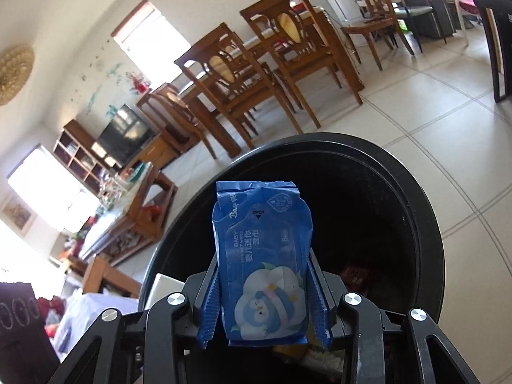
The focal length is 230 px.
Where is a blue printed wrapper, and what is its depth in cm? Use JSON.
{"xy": [261, 222], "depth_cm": 11.3}
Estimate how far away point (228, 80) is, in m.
1.382
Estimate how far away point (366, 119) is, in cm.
134.6
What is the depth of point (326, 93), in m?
1.876
